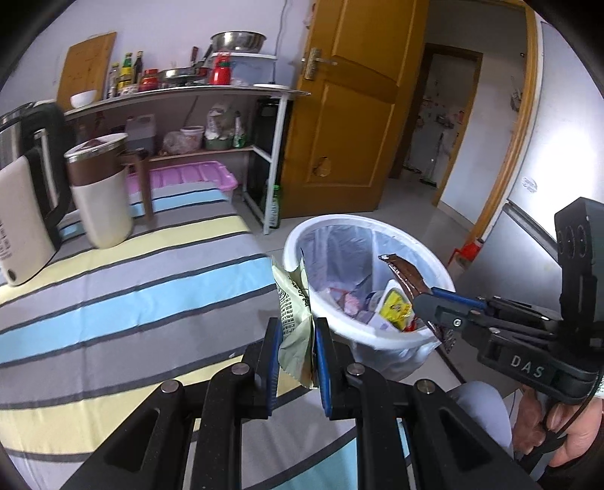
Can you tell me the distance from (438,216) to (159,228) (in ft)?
8.015

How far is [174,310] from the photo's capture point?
19.0 cm

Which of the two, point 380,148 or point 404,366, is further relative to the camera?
point 380,148

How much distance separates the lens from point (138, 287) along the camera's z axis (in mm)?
200

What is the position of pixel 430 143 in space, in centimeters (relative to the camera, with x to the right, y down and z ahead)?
(196.5, -179.3, 272.4)

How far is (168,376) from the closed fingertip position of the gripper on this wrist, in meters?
0.114

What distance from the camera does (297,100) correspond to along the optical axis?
2.979 ft

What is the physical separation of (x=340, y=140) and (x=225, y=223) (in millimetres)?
1112

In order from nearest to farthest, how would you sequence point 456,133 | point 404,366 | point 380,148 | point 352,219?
point 404,366
point 352,219
point 380,148
point 456,133

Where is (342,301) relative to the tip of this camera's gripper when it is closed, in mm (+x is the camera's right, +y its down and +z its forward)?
(73, 30, 256)

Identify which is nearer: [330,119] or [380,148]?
[330,119]

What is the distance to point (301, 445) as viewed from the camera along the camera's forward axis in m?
0.124

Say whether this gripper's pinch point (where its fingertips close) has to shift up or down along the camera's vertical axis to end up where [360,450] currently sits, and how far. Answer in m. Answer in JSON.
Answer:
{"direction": "down", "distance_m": 0.017}

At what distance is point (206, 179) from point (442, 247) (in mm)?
1640

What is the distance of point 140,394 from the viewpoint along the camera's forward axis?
4.87 inches

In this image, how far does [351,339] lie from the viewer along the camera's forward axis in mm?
210

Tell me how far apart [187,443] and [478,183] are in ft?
8.661

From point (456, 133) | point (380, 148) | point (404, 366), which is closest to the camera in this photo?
point (404, 366)

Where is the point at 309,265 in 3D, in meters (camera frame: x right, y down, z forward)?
(0.016, 0.004, 0.364)

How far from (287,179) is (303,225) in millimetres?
952

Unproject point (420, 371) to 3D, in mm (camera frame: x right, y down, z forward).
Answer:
(450, 401, 712)

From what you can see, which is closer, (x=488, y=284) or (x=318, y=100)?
(x=488, y=284)

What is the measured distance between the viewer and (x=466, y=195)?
189.8 cm

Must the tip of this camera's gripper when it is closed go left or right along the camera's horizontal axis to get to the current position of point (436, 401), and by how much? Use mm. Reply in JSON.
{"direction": "right", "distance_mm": 46}

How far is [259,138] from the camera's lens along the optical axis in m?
1.103

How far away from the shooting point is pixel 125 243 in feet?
0.800

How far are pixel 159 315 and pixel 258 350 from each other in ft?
0.462
